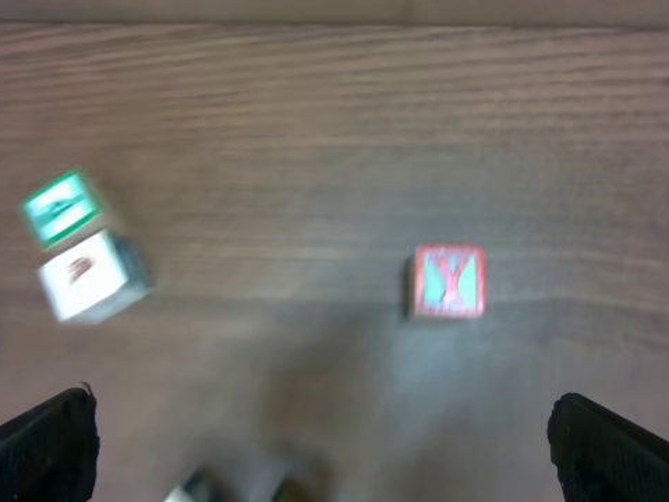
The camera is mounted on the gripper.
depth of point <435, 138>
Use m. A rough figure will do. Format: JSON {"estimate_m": 0.24}
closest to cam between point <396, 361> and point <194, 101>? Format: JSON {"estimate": "point <396, 361>"}
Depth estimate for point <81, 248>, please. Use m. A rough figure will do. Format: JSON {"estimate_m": 0.21}
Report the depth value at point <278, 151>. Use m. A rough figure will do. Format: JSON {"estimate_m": 0.25}
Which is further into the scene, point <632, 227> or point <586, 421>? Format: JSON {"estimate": "point <632, 227>"}
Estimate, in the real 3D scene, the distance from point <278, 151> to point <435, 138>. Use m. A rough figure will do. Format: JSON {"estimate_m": 0.09}
